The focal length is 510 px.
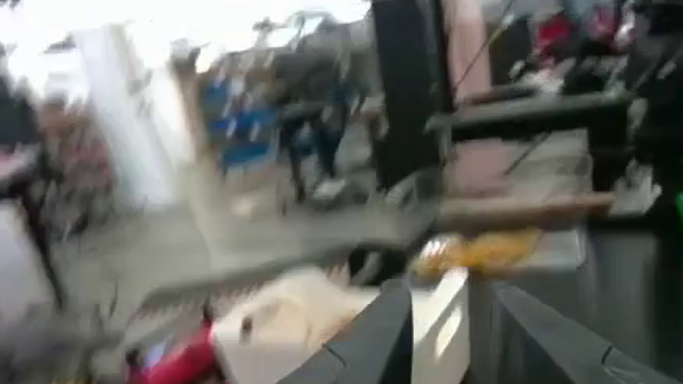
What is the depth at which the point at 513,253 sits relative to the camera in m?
0.637

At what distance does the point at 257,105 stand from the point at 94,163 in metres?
1.338

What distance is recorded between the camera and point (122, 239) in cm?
428.5

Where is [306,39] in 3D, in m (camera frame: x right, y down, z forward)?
(-0.264, -1.204, 4.151)

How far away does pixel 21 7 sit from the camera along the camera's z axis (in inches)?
155.29

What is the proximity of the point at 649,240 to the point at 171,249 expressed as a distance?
4064 millimetres

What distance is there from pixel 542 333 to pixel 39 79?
15.048 feet

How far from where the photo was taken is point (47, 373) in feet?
8.976

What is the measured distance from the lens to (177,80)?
439.1cm

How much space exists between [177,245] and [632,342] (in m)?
4.251

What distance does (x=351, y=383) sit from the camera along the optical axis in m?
0.064

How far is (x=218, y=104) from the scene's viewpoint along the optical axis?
4419 millimetres

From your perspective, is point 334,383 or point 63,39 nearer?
point 334,383

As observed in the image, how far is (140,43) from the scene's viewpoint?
168.51 inches

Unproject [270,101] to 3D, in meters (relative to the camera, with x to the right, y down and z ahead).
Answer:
(-0.574, -0.750, 4.359)

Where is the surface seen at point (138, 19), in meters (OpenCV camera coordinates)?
(-1.567, -1.345, 4.245)

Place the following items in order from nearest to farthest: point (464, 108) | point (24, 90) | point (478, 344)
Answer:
point (478, 344) < point (464, 108) < point (24, 90)

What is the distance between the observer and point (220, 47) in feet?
14.024

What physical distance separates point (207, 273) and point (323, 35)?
203.1 centimetres

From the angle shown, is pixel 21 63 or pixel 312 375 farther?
pixel 21 63

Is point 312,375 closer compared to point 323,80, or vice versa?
point 312,375

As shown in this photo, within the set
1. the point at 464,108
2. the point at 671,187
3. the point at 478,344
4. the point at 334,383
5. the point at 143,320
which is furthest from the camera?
the point at 143,320

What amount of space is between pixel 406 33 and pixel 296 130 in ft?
5.018
